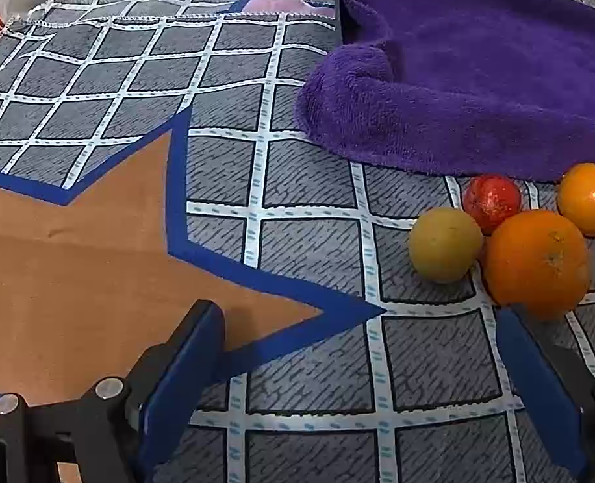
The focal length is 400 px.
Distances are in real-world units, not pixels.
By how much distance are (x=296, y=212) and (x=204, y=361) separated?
6.9cm

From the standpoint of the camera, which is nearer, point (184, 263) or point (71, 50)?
point (184, 263)

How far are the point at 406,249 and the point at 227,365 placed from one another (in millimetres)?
75

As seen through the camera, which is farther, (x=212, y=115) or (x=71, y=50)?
(x=71, y=50)

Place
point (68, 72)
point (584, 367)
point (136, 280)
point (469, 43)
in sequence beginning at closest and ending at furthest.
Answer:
point (584, 367) → point (136, 280) → point (68, 72) → point (469, 43)

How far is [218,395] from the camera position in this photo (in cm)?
11.1

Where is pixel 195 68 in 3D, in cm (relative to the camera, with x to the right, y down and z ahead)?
(-6.0, -9.4, 20.4)

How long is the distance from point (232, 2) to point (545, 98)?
228 mm

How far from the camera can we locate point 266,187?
0.157 metres

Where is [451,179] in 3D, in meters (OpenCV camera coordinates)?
(0.067, -0.027, 0.164)

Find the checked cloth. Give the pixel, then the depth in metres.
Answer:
(315,476), 0.099 metres

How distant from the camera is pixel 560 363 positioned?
70mm

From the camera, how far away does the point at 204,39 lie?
0.730ft

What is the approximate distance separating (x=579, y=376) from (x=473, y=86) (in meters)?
0.187

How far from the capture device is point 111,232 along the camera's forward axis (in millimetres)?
143

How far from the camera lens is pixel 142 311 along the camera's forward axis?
0.415 feet

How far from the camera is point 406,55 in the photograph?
21.2 cm

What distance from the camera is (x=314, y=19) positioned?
0.237m
